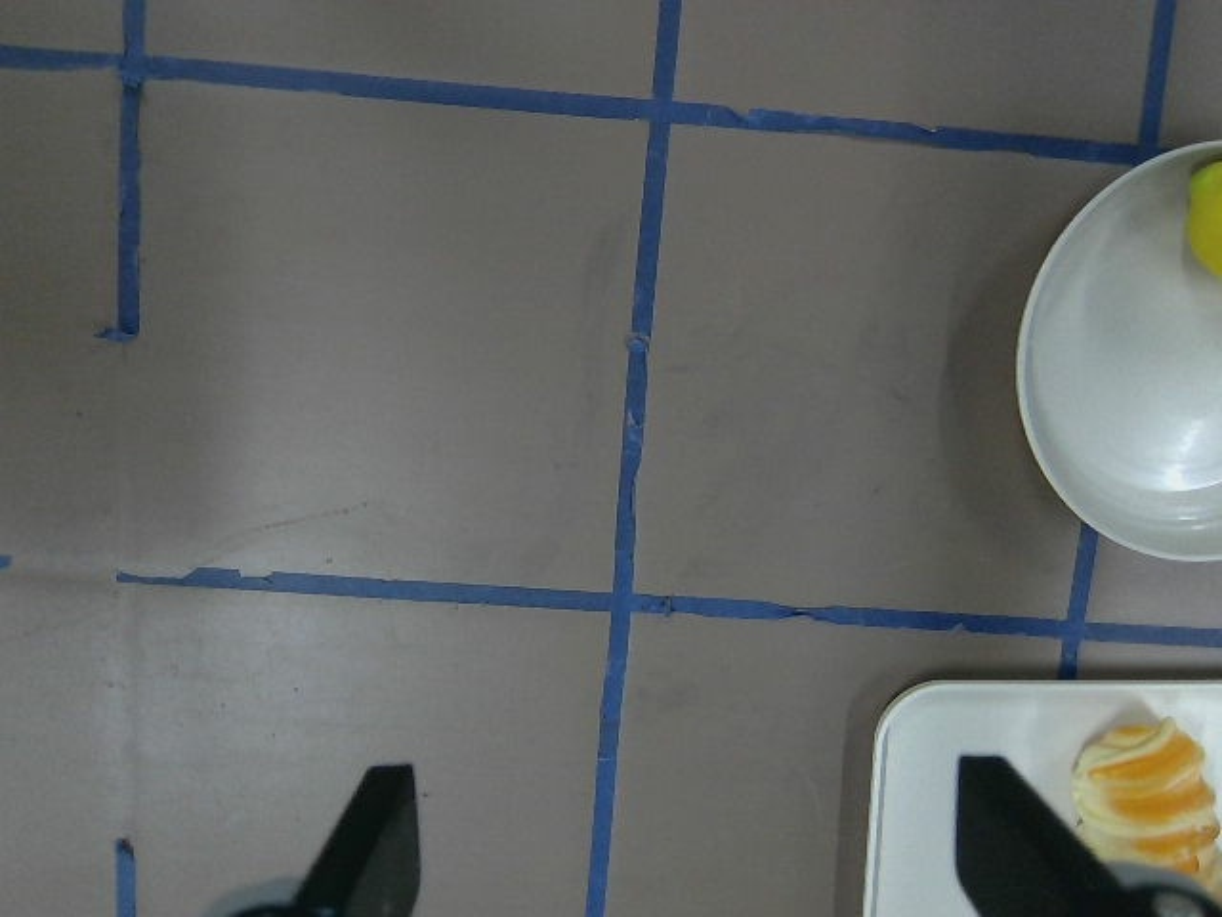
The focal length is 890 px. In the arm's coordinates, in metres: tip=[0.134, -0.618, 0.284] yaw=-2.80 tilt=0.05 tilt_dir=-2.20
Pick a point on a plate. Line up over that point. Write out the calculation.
Plate: at (1121, 319)
Going straight down, the gripper lands at: (615, 528)
Error right in the picture: about 0.252 m
Error up in the picture: about 0.098 m
Picture right, in the arm's axes = (cos(yaw), sin(yaw)) = (cos(-2.80), sin(-2.80)) = (-0.942, -0.335)
Picture up, in the arm's axes = (-sin(yaw), cos(yaw)) = (0.335, -0.942)
Move = error right * picture right + error up * picture up = 0.252 * (-0.942, -0.335) + 0.098 * (0.335, -0.942) = (-0.205, -0.177) m
Goal = tip + move = (0.134, -0.618) + (-0.205, -0.177) = (-0.071, -0.795) m
Length of the move = sqrt((-0.205)^2 + (-0.177)^2) = 0.271 m
Lined up already (within 0.02 m)? 0.271 >= 0.02, so no
